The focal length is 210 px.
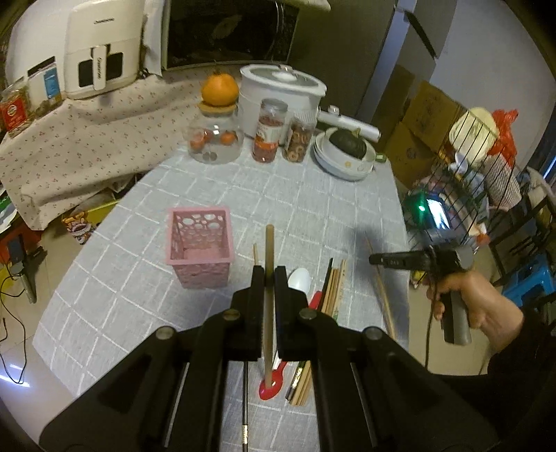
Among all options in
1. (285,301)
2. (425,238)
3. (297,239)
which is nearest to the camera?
(285,301)

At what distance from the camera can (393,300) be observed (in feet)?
1.090

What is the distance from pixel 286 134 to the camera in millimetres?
508

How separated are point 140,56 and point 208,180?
1.507ft

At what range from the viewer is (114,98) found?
1.266 ft

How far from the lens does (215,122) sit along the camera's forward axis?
412 mm

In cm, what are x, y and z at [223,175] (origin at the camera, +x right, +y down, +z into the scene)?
(-9.7, -9.6, 45.1)

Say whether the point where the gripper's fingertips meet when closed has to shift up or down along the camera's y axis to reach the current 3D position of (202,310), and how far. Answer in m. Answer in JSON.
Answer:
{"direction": "down", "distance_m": 0.094}

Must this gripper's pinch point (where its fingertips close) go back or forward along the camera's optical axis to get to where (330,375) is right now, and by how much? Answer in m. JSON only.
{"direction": "back", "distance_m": 0.083}

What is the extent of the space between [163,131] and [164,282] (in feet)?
1.605

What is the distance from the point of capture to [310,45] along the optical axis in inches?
26.49

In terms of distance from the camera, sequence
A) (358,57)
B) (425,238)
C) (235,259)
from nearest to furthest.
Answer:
(425,238) → (235,259) → (358,57)

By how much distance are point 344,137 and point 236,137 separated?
25.7 cm

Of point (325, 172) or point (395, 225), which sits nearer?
point (395, 225)

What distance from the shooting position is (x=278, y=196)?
17.35 inches

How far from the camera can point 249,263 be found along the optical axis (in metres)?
0.335

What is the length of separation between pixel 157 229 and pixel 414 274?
74.7cm

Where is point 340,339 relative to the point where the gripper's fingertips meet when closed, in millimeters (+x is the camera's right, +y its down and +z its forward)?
(25, 6, -68)

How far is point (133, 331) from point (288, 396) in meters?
0.230

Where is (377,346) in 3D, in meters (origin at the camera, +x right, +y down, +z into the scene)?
(0.037, 0.043, 0.056)

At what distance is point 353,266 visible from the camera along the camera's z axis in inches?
14.50

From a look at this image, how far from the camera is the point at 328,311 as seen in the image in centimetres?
30.1

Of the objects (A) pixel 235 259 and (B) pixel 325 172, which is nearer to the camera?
(A) pixel 235 259

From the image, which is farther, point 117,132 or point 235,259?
point 117,132

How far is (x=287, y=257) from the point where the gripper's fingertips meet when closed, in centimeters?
23.0

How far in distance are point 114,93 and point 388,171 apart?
0.853m

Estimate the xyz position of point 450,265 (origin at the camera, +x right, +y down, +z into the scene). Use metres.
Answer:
(0.211, 0.053, 0.177)
